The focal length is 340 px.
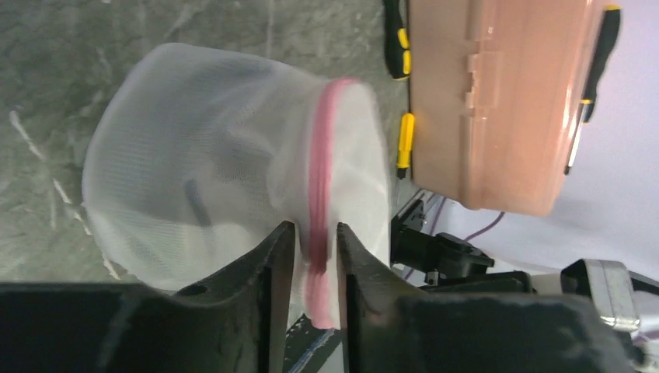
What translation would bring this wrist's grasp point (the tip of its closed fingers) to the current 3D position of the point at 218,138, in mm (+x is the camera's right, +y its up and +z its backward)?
(-50, 43, -23)

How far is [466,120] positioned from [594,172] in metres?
0.335

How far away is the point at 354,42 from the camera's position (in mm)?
381

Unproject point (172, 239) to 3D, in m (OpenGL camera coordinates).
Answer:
(-0.088, -0.029, -0.187)

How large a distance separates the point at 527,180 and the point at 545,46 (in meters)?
0.174

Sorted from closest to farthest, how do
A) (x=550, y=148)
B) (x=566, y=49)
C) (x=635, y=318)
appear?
(x=635, y=318) → (x=566, y=49) → (x=550, y=148)

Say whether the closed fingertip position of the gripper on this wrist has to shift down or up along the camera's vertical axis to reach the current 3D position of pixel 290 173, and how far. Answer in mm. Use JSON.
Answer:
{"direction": "up", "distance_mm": 24}

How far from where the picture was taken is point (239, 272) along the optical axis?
88 mm

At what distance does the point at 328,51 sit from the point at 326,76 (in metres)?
0.025

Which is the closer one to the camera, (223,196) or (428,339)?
(428,339)

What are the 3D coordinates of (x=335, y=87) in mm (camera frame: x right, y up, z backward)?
(3, 45, -151)

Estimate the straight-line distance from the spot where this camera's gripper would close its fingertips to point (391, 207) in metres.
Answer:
0.416

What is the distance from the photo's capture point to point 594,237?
649 millimetres

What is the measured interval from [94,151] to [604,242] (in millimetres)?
818

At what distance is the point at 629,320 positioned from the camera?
194 millimetres

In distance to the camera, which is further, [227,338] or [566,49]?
[566,49]

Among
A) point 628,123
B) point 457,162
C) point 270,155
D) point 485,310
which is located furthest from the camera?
point 628,123

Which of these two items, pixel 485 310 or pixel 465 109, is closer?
pixel 485 310

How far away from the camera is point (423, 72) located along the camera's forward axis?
1.527 ft

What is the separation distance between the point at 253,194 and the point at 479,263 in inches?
16.70

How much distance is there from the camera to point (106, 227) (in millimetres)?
201

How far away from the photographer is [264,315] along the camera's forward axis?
0.314ft

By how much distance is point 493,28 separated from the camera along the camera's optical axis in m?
0.381

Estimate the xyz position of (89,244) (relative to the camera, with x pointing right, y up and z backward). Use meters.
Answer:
(-0.155, -0.036, -0.216)

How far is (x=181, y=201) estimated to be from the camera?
180mm

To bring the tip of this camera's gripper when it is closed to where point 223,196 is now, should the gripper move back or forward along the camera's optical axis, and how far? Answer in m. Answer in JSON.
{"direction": "forward", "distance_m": 0.020}

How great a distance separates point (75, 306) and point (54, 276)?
0.228m
